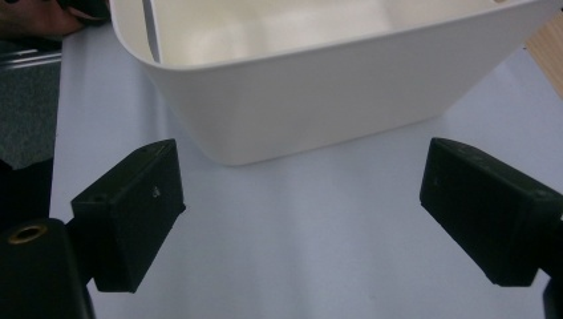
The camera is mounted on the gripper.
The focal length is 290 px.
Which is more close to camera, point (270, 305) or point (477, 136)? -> point (270, 305)
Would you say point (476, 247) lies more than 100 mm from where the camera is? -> no
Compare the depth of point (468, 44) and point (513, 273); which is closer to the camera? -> point (513, 273)
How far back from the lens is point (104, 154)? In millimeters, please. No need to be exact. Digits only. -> 268
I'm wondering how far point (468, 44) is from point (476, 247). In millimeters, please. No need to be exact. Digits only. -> 126
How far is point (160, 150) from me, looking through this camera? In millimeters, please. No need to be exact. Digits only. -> 90
